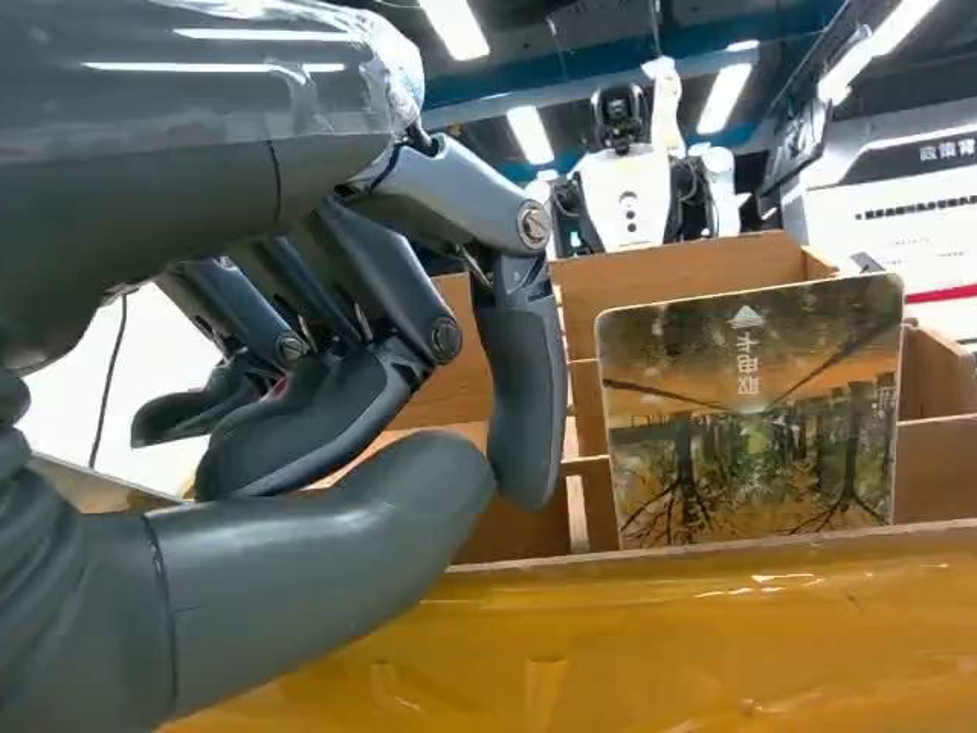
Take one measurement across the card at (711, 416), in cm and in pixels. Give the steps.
Actual size ~ 4.2 cm
Edges: (605, 428), (897, 397)
Size in the image = sqrt((897 - 605)**2 + (428 - 397)**2) = 294 px
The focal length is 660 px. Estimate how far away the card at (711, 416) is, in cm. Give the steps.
Depth = focal length * actual size / size in the image = 660 * 4.2 / 294 = 9.4 cm
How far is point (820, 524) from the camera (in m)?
0.10
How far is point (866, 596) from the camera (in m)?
0.09
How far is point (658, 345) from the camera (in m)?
0.10
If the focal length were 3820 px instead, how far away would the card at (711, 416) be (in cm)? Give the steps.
Depth = focal length * actual size / size in the image = 3820 * 4.2 / 294 = 54.6 cm
